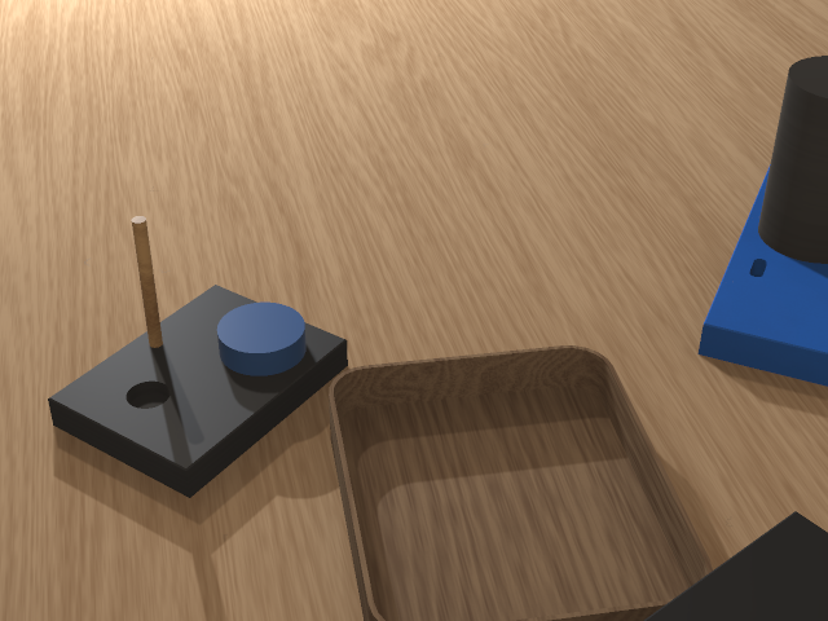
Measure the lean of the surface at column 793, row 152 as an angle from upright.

0°

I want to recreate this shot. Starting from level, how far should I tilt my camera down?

35°

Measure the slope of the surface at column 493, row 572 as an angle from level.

0°

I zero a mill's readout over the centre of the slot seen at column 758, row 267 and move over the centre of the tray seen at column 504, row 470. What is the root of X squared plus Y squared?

0.16 m

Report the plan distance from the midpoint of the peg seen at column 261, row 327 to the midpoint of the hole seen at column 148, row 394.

0.04 m

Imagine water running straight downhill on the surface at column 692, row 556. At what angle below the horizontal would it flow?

90°

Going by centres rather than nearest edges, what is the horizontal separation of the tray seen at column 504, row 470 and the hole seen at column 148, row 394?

0.12 m

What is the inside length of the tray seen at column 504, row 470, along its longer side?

0.11 m

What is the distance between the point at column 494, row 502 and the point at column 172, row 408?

0.11 m

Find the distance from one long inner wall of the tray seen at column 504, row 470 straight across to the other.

0.09 m

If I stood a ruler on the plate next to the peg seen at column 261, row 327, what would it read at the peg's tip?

0.01 m

